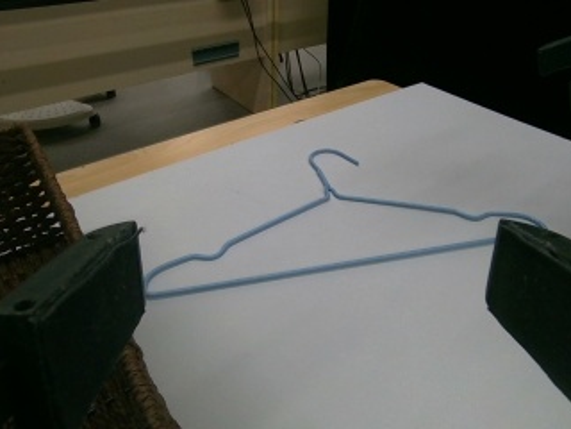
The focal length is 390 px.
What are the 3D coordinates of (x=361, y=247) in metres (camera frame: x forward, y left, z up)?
(0.372, -0.072, -0.031)

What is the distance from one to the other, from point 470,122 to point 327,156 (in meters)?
0.247

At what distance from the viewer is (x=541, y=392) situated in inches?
10.51

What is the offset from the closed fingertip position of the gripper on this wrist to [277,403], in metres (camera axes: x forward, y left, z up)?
(0.142, 0.012, -0.117)

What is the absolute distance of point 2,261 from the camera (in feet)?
1.104

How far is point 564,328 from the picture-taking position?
7.5 cm

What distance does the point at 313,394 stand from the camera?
0.261 m

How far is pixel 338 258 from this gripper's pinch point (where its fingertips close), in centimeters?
25.4

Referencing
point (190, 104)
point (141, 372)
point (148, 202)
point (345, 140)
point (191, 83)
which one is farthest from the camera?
point (191, 83)

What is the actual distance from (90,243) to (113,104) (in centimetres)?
215.3

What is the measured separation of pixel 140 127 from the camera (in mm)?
1790

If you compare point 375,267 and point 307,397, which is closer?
point 307,397

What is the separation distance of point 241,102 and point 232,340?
72.29 inches

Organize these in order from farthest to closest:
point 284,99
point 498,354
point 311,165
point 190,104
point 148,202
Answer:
1. point 190,104
2. point 284,99
3. point 311,165
4. point 148,202
5. point 498,354

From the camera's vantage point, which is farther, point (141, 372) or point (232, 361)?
point (232, 361)

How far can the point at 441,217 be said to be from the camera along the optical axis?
1.351 ft

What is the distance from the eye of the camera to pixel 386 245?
376mm

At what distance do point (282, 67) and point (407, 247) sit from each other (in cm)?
158.6

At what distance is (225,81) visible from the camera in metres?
2.032

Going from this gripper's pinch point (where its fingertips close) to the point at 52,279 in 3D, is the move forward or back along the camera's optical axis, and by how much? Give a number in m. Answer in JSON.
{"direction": "back", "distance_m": 0.048}

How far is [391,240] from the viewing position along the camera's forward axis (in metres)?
0.382

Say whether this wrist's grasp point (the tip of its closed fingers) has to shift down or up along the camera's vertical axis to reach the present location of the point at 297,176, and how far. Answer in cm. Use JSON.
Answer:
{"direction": "up", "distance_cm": 5.3}

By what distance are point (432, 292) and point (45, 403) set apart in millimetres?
320

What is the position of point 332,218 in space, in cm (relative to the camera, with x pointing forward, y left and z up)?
(40.4, -4.9, -0.4)

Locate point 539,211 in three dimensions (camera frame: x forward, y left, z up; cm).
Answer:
(42.2, -27.4, 0.3)

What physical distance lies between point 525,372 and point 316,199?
0.242 metres

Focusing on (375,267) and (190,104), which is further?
(190,104)
